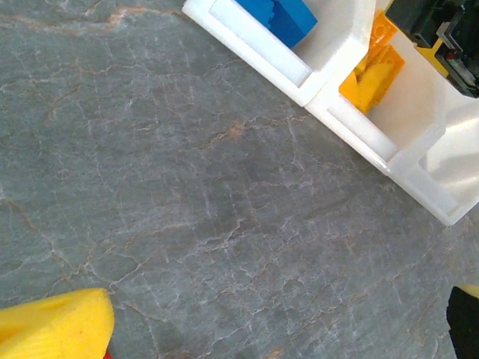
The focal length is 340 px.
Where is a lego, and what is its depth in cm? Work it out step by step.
Location: (293, 20)
Edges: (276, 4), (306, 34)
Span in the image = sqrt((306 - 276)**2 + (34 - 4)**2) = 42 px
Actual span ~ 3.7 cm
Depth = focal length * actual span / span in the image = 340 * 3.7 / 42 = 30.0 cm
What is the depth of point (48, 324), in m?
0.07
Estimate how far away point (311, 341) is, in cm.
26.4
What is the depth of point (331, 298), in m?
0.29
